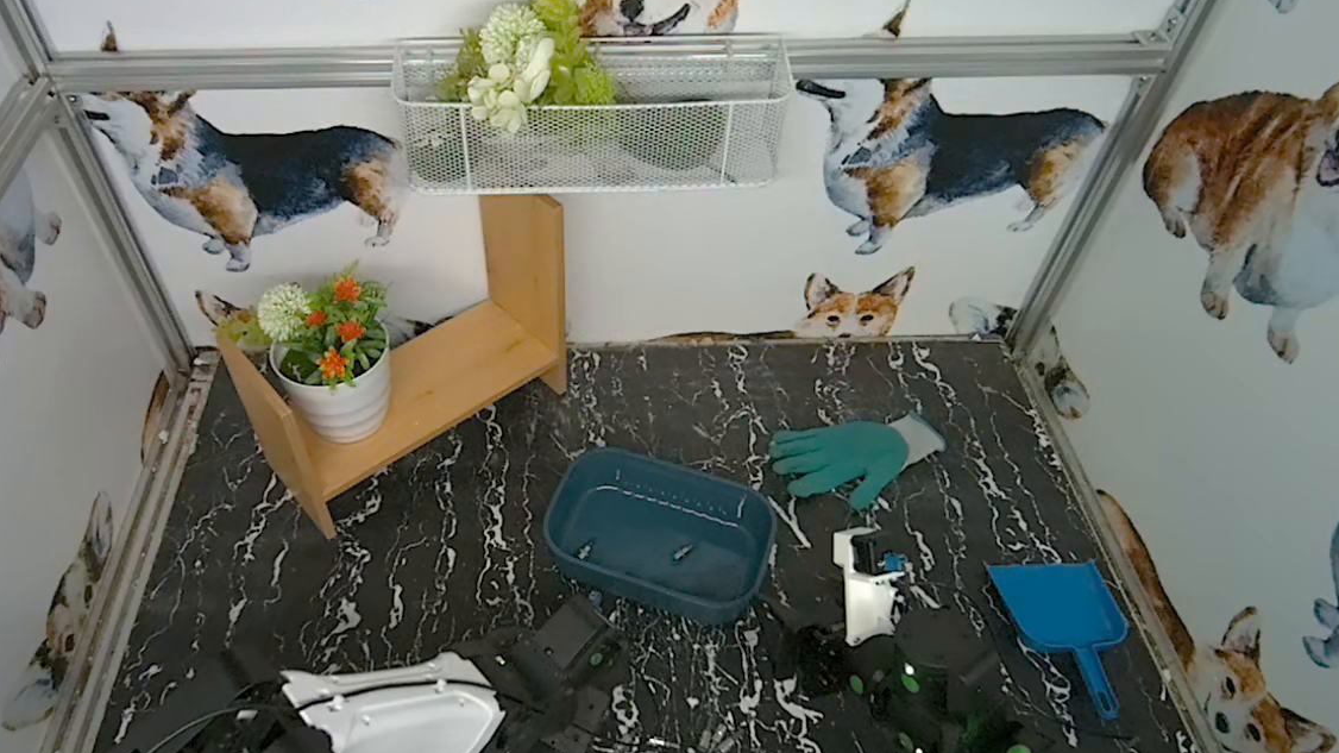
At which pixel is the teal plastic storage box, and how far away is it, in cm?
(667, 538), 104.9 cm
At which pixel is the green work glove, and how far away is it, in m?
(817, 460), 1.098 m
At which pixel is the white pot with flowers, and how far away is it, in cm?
(329, 349), 94.4 cm
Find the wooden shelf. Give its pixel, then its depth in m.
(447, 375), 1.138 m
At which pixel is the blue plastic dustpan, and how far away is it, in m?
(1057, 607), 0.978 m
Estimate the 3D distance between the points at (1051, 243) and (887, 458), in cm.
37.0
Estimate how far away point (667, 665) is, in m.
0.941
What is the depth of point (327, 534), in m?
1.047
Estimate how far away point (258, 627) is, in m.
0.977
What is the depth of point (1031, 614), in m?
0.961
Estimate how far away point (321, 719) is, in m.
0.505
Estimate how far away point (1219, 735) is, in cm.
93.3
